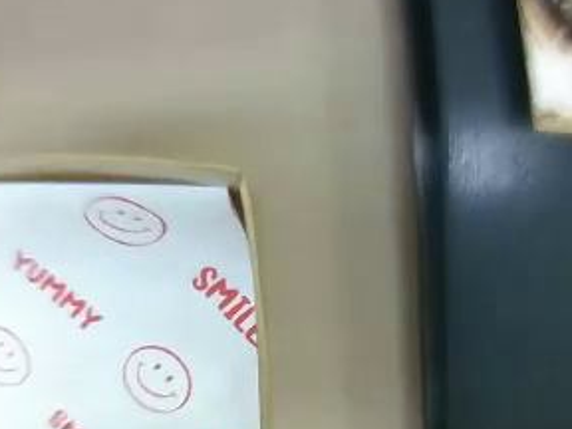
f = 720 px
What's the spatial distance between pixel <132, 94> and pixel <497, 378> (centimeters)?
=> 24.8 centimeters
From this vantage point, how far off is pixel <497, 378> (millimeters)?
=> 379 millimeters
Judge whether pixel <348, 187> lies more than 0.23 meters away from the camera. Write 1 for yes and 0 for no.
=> 1
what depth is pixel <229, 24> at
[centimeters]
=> 36.1 centimeters
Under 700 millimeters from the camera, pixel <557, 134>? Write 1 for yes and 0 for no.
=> 1
